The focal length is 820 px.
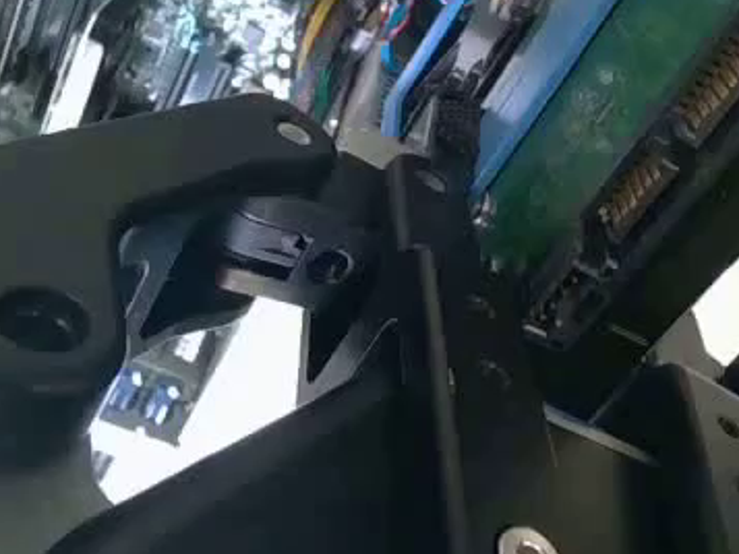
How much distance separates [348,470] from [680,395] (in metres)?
0.04

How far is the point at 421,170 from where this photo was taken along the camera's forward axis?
115 millimetres

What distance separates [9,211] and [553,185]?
74mm

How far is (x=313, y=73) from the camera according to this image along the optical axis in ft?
1.26

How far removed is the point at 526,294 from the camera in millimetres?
118

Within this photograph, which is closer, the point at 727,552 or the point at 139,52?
the point at 727,552

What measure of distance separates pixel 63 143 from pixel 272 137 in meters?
0.03

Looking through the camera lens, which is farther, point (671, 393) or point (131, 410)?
point (131, 410)

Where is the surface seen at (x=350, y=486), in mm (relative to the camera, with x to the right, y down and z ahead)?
(-1, 18, 73)

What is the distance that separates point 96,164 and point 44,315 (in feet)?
0.07

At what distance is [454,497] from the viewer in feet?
0.22

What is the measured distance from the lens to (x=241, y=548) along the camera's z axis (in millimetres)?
64

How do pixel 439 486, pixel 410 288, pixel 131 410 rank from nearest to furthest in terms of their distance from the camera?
pixel 439 486 → pixel 410 288 → pixel 131 410

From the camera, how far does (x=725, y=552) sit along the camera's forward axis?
0.08 metres

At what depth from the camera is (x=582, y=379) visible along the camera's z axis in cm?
11.4

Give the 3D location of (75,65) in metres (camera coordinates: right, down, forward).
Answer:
(-0.136, -0.100, 0.394)

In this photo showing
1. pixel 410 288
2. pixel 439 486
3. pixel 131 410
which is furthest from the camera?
pixel 131 410

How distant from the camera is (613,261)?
0.11 meters

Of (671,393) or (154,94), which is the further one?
(154,94)

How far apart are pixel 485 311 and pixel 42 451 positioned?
4.4 cm

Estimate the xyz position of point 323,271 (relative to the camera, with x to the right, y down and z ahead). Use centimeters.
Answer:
(-0.6, -0.1, 11.3)

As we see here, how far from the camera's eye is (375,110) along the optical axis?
0.34 meters

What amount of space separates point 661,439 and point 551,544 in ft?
0.11
